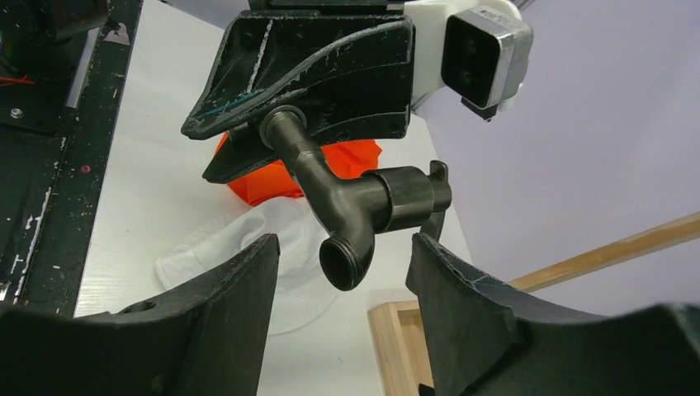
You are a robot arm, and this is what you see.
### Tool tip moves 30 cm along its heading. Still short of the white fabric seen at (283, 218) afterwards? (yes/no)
no

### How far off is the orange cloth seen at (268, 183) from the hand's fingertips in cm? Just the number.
36.5

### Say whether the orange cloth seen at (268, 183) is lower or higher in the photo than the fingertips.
higher

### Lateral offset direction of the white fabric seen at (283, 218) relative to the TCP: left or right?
left

